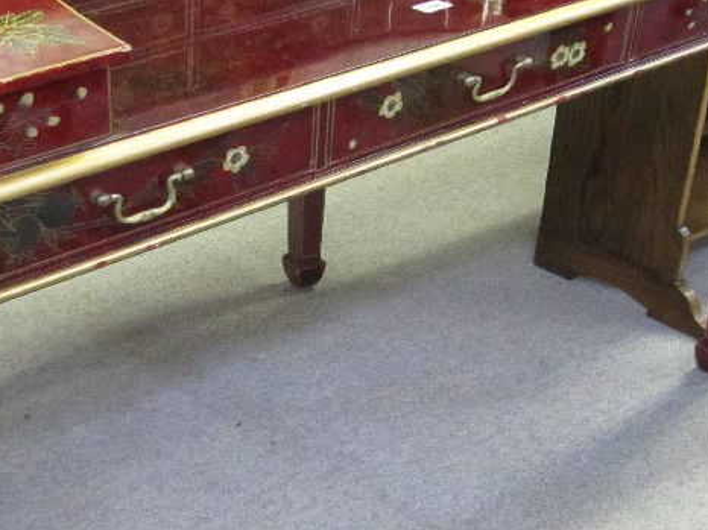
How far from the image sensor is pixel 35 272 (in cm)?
127

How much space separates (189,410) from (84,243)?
1.04 m

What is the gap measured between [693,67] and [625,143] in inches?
8.8

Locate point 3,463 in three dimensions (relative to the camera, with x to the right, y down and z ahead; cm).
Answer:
(-57, 32, 214)

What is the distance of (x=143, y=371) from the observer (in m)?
2.39

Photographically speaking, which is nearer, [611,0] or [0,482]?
[611,0]

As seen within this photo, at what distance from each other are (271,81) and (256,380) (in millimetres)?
1080

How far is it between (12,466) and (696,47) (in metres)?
1.22

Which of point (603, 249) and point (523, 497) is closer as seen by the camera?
point (523, 497)

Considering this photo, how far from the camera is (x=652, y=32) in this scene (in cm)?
180

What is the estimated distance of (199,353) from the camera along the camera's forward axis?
8.07ft

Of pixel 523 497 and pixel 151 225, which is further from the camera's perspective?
pixel 523 497

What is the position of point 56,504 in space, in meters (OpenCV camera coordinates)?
(-0.46, 0.38, 2.06)

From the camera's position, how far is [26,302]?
257 centimetres

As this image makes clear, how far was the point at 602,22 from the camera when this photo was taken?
172cm

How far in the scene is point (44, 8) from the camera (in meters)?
1.23

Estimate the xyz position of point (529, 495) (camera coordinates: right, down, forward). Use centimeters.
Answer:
(27, 36, 215)

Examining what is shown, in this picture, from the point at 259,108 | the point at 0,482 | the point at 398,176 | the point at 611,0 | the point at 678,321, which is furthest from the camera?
the point at 398,176

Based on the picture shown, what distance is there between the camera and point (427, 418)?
2.31m

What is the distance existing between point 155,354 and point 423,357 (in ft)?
1.62

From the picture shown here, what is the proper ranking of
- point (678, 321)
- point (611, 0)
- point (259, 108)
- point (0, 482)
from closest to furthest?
1. point (259, 108)
2. point (611, 0)
3. point (0, 482)
4. point (678, 321)

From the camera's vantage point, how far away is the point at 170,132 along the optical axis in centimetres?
128

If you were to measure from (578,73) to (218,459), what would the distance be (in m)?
0.88
